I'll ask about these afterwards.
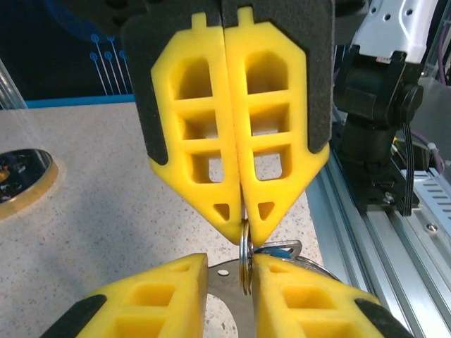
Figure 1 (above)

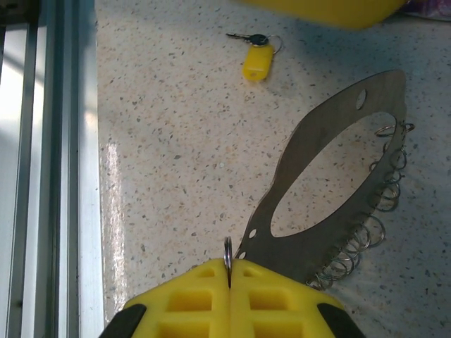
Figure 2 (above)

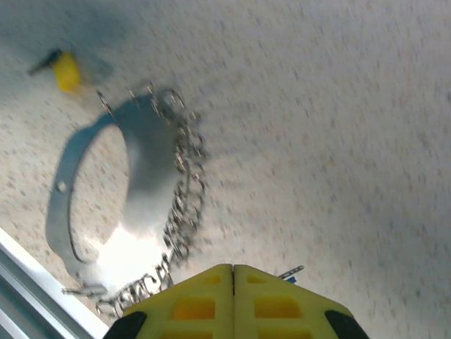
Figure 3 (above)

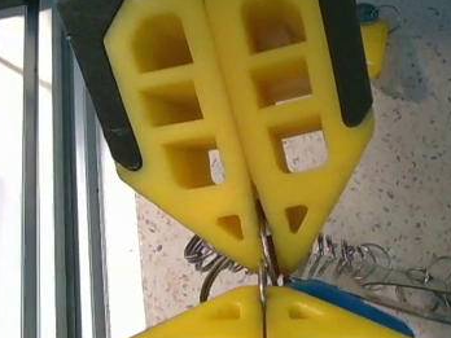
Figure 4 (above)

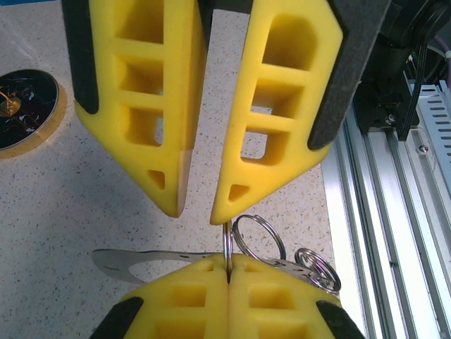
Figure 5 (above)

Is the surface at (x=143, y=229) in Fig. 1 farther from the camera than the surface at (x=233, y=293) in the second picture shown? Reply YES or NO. YES
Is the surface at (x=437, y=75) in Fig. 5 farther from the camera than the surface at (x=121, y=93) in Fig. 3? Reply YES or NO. YES
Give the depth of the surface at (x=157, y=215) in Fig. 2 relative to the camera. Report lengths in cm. 20.6
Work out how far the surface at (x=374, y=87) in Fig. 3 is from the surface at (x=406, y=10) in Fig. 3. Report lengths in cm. 7.2
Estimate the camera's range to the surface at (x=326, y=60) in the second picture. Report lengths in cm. 24.7
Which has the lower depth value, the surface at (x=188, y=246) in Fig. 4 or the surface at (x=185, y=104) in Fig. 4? surface at (x=185, y=104) in Fig. 4
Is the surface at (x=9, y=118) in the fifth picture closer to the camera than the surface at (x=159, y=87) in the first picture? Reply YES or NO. NO
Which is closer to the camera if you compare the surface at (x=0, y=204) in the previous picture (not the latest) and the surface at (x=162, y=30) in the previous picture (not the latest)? surface at (x=162, y=30) in the previous picture (not the latest)
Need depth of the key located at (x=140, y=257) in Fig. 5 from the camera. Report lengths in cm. 31.0
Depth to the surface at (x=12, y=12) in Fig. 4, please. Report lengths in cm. 33.7
